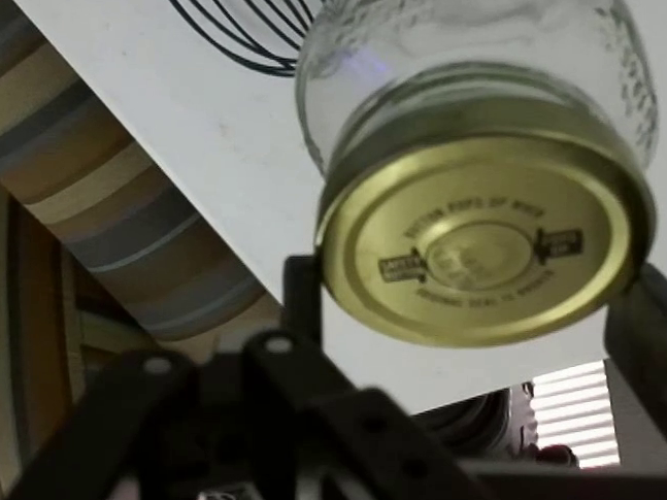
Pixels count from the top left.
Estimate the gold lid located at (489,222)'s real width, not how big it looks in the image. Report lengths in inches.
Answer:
About 2.6 inches, judging by the image.
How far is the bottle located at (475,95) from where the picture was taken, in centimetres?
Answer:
I'd say 14.8 centimetres.
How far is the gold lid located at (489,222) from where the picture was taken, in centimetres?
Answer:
That's 14.9 centimetres.
